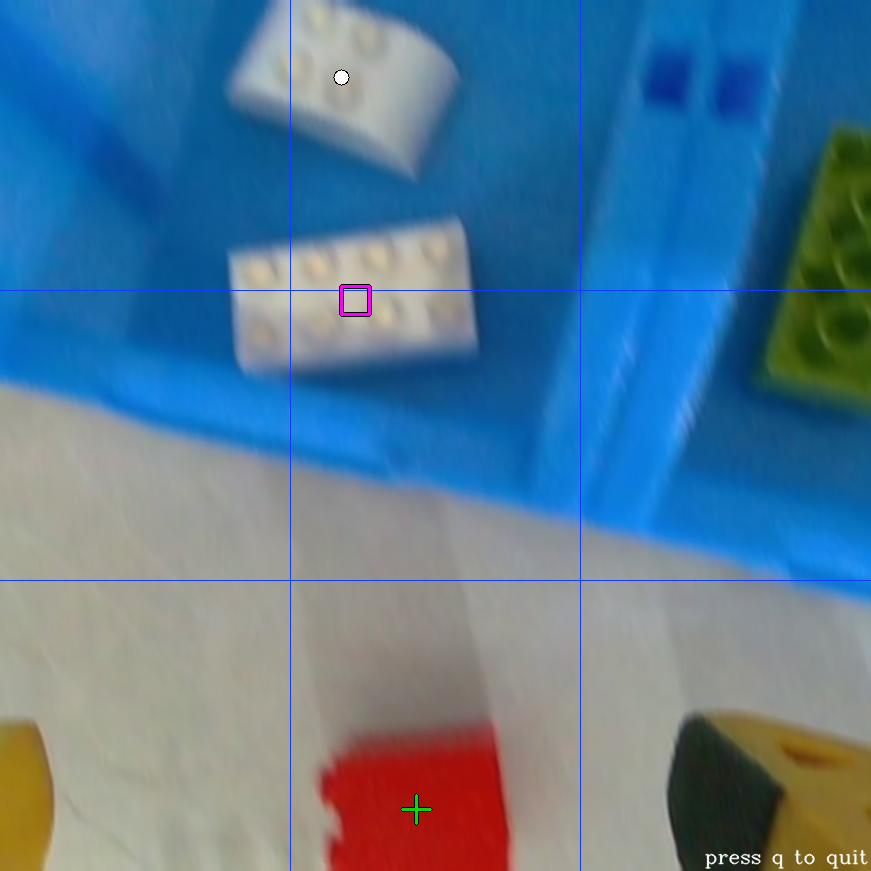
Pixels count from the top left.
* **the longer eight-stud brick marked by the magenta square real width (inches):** 1.4
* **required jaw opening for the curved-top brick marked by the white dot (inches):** 1.5
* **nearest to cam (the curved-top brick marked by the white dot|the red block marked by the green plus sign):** red block
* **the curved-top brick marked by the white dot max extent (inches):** 2.2
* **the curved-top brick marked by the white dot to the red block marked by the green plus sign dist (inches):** 7.5
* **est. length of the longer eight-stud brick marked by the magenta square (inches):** 2.5
